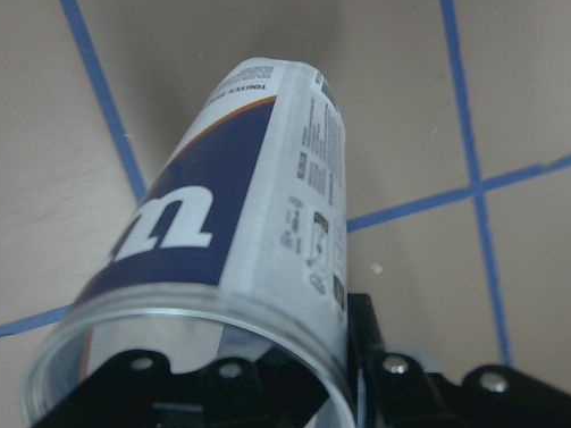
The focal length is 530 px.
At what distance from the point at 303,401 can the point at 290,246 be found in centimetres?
3.9

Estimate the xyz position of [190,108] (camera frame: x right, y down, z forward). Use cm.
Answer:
(-6.4, -7.1, 35.5)

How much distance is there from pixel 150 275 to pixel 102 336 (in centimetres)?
6.8

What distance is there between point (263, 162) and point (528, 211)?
12.88 inches

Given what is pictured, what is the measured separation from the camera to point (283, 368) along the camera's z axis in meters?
0.113

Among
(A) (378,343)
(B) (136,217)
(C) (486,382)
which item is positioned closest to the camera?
(C) (486,382)

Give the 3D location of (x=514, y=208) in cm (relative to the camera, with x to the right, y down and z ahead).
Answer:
(18.4, -0.5, 42.1)

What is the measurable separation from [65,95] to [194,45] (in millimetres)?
88

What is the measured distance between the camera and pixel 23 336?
0.377m

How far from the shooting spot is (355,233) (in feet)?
1.319

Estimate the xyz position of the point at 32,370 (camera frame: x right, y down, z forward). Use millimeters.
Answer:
(-65, 40, 140)

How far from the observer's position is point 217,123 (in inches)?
7.78

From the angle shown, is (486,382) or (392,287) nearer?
(486,382)

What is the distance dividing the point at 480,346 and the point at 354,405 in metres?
0.364

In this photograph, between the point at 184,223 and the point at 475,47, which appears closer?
the point at 184,223

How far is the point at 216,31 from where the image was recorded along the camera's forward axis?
13.55 inches

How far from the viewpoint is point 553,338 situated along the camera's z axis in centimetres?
46.4

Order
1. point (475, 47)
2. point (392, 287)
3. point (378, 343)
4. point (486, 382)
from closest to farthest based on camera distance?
1. point (486, 382)
2. point (378, 343)
3. point (475, 47)
4. point (392, 287)

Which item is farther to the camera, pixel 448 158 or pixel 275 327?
pixel 448 158

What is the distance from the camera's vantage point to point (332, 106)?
24.6 centimetres

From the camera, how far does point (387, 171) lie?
393mm

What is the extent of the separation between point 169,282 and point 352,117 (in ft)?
0.916

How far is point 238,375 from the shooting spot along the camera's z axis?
0.364 ft
